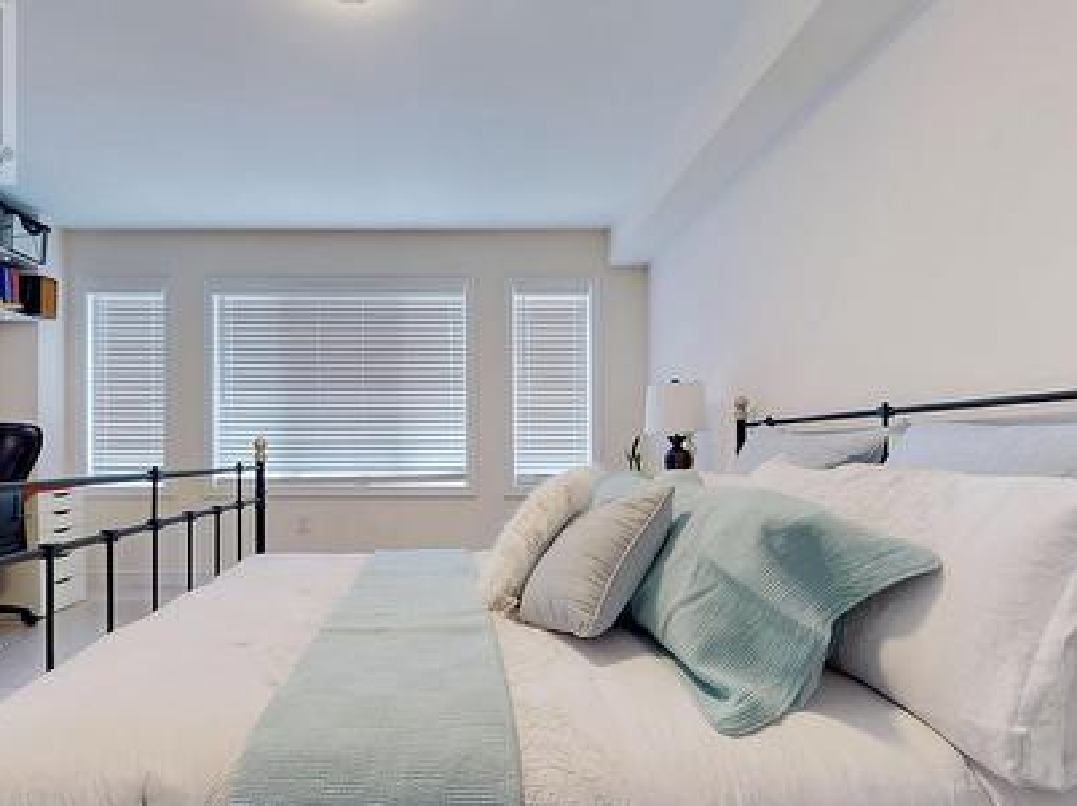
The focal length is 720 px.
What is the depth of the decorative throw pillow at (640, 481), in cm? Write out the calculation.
Endpoints: (594, 488), (697, 488)
Actual size ≈ 25.4 cm
Apparent size = 697 − 594 = 103 px
Depth = focal length × actual size / apparent size = 720 × 25.4 / 103 = 177.6 cm
